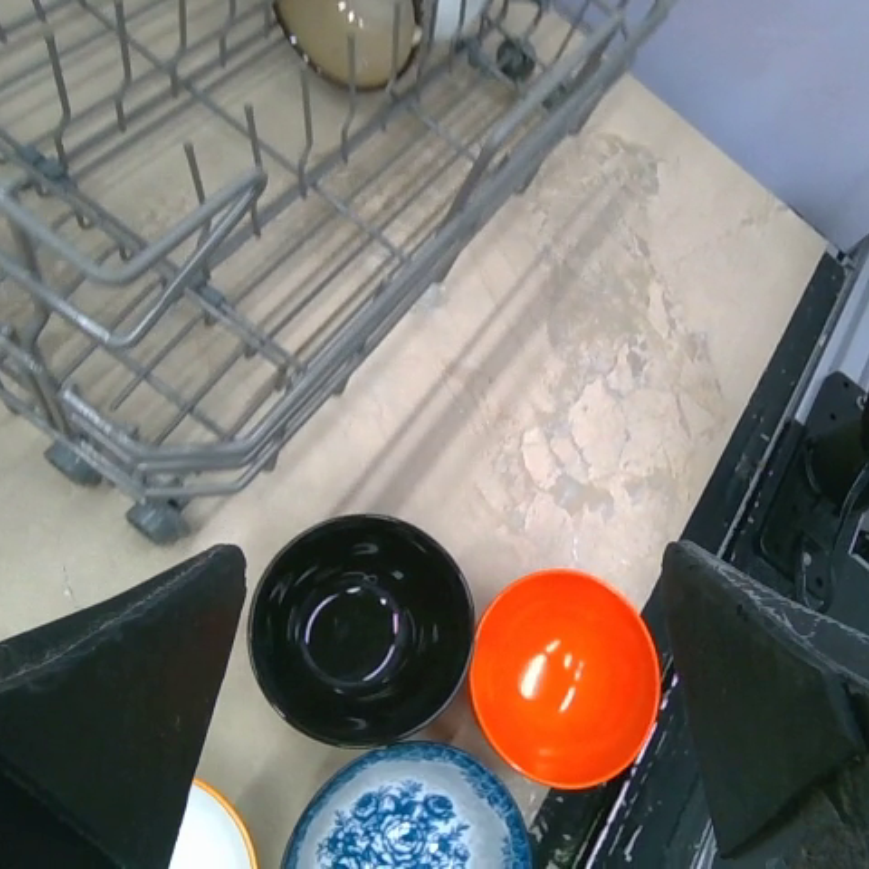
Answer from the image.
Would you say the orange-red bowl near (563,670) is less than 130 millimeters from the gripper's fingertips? No
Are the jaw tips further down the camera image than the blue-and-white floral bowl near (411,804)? No
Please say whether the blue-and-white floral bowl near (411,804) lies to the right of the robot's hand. No
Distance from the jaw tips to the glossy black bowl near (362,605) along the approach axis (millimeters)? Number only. 115
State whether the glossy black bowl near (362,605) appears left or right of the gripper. left
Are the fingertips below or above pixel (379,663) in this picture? Above
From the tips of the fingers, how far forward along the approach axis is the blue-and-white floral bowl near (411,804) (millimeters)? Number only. 25
